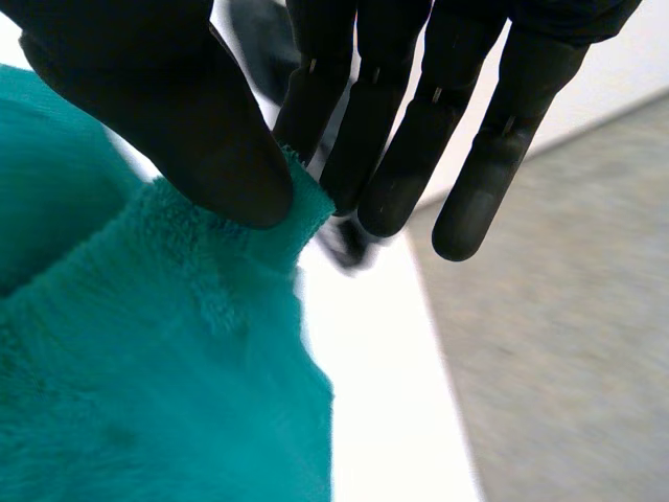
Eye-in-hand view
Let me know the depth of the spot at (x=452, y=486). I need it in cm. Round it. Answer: Around 46 cm
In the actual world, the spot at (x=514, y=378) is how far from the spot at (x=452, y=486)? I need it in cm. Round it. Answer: Around 22 cm
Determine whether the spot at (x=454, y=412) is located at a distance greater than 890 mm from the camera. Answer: No
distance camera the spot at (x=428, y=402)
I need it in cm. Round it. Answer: Around 51 cm
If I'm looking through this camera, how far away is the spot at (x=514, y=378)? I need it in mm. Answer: Around 618 mm
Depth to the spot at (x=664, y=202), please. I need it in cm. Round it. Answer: Around 64 cm
